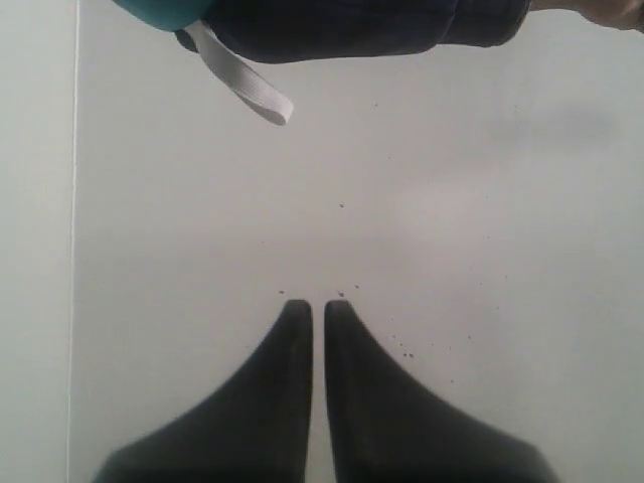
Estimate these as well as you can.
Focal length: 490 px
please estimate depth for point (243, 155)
30.7 inches
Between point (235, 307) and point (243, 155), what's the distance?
9.3 inches
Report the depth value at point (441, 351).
29.3 inches
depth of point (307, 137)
30.8 inches
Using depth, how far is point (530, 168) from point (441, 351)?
12.3 inches
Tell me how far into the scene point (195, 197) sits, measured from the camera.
30.5 inches
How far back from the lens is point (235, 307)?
29.8 inches
